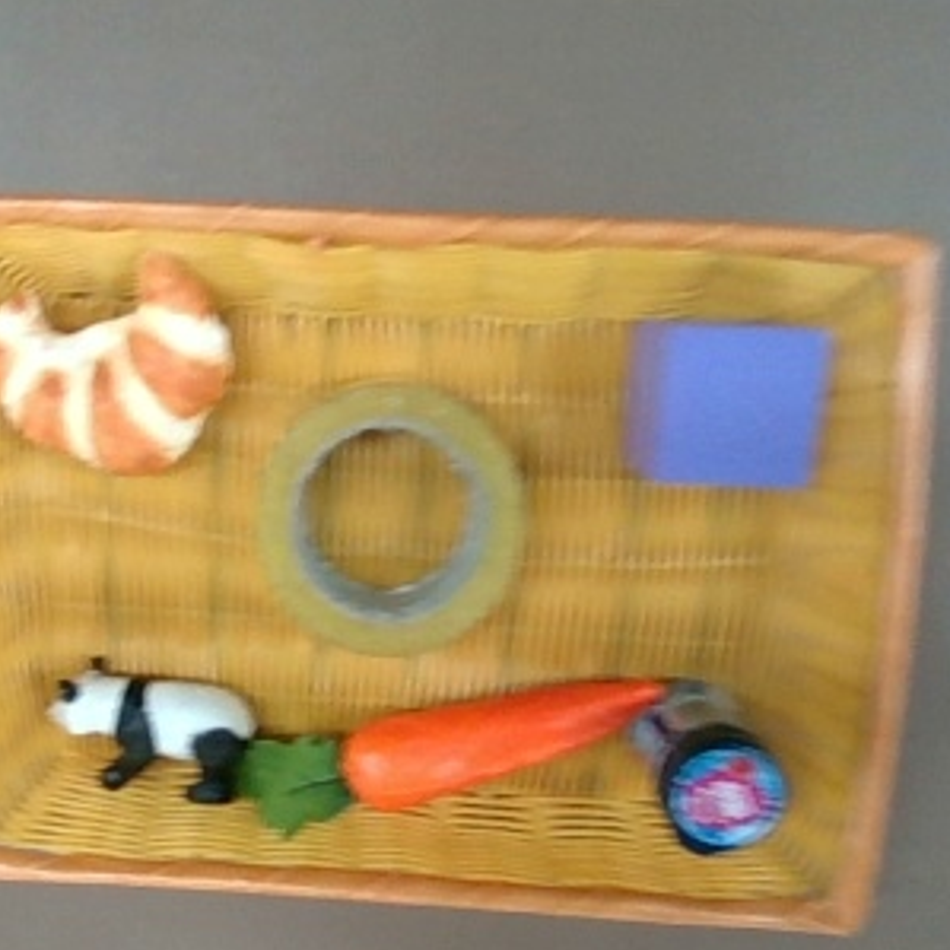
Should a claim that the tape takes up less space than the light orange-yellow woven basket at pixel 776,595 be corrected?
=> no
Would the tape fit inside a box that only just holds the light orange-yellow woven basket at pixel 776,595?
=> yes
